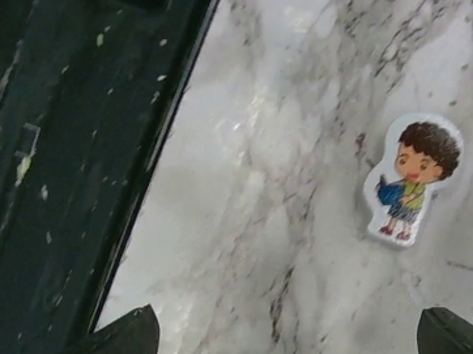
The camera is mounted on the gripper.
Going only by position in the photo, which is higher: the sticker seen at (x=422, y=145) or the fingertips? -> The sticker seen at (x=422, y=145) is higher in the photo.
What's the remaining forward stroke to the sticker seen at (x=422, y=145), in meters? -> Still 0.07 meters.
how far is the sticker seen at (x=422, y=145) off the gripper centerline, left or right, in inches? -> It comes to 2 inches right.
